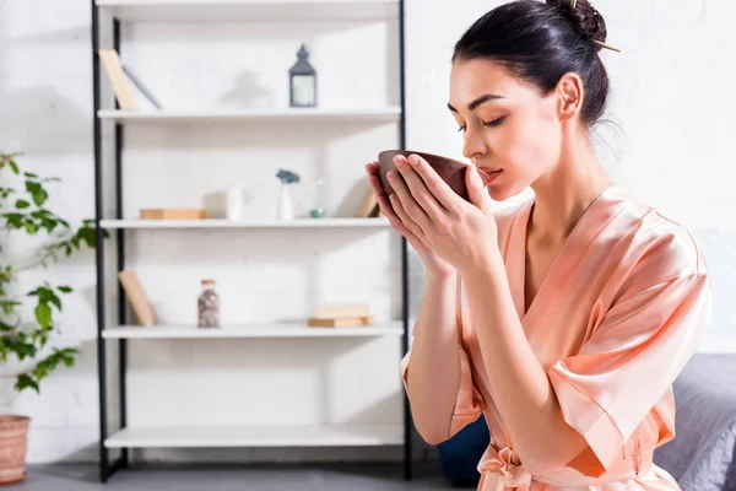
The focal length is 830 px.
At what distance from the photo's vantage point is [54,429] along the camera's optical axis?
11.1 ft

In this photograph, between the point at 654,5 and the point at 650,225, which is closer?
the point at 650,225

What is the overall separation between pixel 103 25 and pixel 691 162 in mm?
2413

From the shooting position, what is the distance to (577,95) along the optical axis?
988 mm

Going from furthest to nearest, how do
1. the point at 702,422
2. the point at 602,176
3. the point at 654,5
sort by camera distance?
the point at 654,5 → the point at 702,422 → the point at 602,176

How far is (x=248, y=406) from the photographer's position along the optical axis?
343cm

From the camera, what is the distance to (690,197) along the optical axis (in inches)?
133

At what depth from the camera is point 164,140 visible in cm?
341

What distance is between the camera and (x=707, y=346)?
3.36 metres

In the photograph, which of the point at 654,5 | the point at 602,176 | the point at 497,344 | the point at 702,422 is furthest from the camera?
the point at 654,5

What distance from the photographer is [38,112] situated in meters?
3.39

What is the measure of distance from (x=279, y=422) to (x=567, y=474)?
2584 mm

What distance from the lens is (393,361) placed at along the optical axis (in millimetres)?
3400

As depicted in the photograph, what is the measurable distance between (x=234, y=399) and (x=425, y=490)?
916 mm

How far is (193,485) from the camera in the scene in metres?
3.07

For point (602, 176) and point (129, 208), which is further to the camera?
point (129, 208)

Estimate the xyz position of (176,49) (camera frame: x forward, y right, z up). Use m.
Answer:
(3.40, -0.79, 0.80)

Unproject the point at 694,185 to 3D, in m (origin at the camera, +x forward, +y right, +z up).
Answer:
(3.38, 1.33, 0.24)

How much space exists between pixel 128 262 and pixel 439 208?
2765mm

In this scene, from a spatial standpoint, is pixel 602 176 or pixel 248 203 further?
pixel 248 203

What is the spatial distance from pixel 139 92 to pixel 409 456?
68.2 inches

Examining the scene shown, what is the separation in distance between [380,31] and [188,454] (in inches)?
75.2

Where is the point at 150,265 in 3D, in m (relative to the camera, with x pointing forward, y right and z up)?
(3.41, -0.89, -0.08)
